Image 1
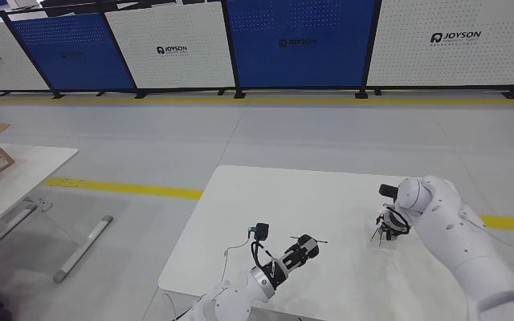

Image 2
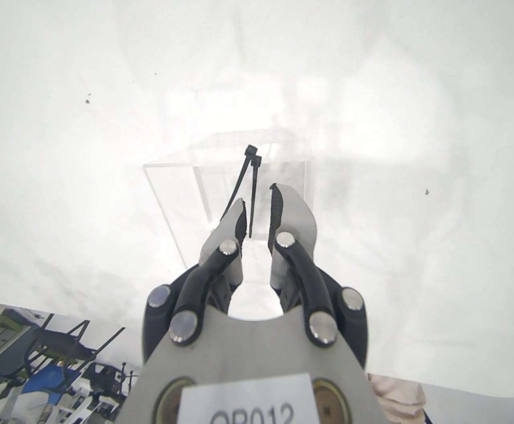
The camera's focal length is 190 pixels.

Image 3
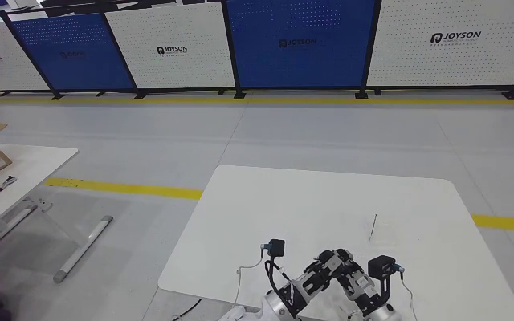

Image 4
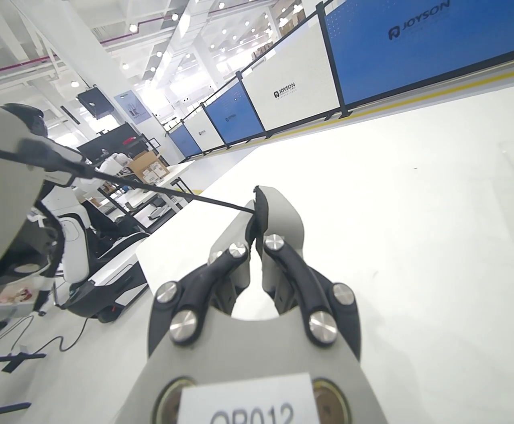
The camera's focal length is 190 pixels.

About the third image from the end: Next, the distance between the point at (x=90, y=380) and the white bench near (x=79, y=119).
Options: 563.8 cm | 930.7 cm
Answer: 563.8 cm
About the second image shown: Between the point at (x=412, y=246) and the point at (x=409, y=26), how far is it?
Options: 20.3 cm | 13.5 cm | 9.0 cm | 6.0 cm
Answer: 13.5 cm
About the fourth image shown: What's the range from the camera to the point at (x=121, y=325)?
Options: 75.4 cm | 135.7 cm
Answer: 135.7 cm
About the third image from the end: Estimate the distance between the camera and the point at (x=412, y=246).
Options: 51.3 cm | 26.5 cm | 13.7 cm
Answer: 13.7 cm
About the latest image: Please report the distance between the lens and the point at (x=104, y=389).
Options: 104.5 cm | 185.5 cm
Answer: 104.5 cm
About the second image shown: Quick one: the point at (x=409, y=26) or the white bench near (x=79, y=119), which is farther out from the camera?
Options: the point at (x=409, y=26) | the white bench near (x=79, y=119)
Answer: the white bench near (x=79, y=119)
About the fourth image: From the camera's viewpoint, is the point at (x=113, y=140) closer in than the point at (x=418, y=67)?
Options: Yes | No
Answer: No
